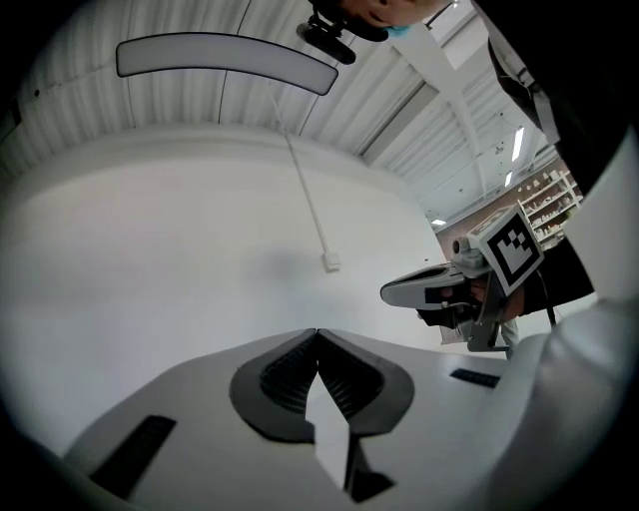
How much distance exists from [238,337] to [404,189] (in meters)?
2.553

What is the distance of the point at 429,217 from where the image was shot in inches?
166.34

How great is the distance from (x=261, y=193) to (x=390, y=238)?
1.011m

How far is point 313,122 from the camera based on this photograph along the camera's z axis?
1.114 m

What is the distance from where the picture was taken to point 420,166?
6.490 feet

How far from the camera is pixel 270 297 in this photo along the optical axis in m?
0.568

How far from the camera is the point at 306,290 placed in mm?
650

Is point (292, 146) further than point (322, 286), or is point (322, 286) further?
point (292, 146)

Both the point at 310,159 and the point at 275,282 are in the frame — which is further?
the point at 310,159

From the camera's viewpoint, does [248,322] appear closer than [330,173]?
Yes

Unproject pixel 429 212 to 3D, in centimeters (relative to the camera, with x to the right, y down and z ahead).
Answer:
(336.1, -129.9, 386.1)

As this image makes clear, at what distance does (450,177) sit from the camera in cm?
235.6

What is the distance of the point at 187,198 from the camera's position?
21.30 inches

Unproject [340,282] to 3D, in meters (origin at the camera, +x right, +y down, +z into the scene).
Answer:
(0.114, 0.143, 0.753)

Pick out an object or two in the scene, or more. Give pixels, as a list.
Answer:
- long ceiling lamp [225, 59]

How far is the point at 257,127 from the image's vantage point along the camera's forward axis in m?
0.984

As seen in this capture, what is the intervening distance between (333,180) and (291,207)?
52.4 cm

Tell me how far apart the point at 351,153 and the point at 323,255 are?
4.993ft
